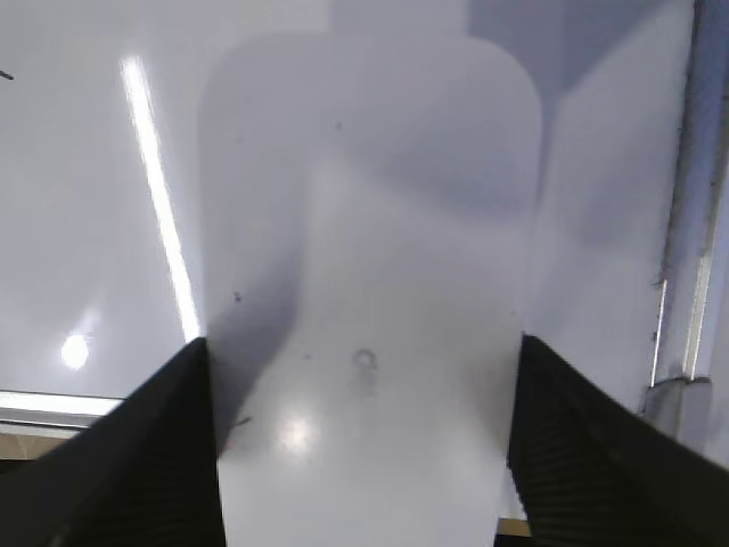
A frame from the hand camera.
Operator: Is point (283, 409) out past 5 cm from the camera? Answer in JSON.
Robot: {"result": true}
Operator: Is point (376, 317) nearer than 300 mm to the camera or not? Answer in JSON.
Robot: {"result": true}
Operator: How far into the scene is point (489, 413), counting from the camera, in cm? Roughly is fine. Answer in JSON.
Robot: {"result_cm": 12}
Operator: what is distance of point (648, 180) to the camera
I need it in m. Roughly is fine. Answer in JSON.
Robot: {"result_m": 0.18}
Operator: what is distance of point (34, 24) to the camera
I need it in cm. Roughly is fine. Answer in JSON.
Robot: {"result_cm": 20}
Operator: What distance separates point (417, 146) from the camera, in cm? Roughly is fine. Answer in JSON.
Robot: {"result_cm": 10}
